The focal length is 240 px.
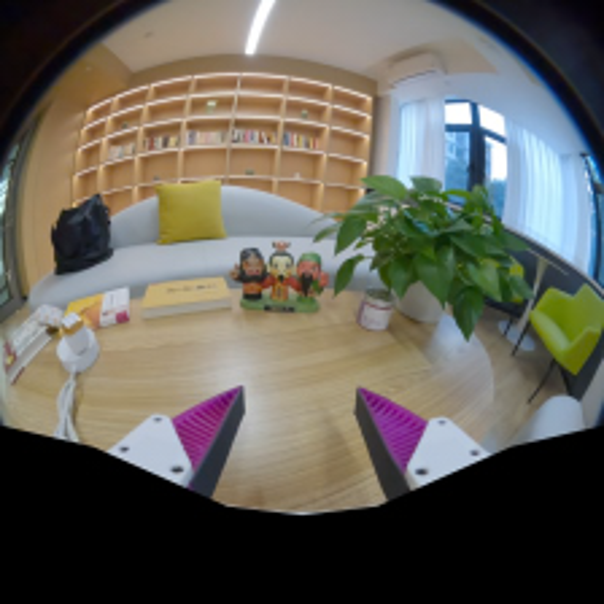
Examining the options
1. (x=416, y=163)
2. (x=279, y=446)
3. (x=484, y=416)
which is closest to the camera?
(x=279, y=446)

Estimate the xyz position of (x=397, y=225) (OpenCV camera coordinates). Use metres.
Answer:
(0.161, -0.129, 0.363)

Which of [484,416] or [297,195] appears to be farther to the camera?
[297,195]

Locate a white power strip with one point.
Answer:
(76, 351)

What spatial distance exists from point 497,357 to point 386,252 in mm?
1647

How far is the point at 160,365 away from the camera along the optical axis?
307 mm

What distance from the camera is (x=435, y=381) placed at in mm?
332

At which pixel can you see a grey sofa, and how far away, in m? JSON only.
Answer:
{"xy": [163, 249], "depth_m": 1.010}

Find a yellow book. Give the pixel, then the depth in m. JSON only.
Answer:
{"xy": [184, 295], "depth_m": 0.467}

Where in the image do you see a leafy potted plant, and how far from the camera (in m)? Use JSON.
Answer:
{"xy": [432, 244], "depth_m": 0.349}

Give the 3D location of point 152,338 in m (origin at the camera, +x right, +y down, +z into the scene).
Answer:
(-0.271, 0.067, 0.360)

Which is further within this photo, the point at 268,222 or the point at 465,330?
the point at 268,222

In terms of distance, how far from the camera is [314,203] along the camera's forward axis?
2802 millimetres

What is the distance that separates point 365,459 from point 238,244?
3.706ft

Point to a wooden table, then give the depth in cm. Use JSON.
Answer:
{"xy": [297, 365], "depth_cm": 35.4}

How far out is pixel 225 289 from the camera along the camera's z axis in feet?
1.666

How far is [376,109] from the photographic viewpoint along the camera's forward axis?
88.61 inches

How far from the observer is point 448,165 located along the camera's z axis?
2107mm

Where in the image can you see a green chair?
(567, 324)

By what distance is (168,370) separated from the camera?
0.301 meters

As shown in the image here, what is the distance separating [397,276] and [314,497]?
0.367 m

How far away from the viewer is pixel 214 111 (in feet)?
6.162

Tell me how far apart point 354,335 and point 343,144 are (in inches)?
120.56
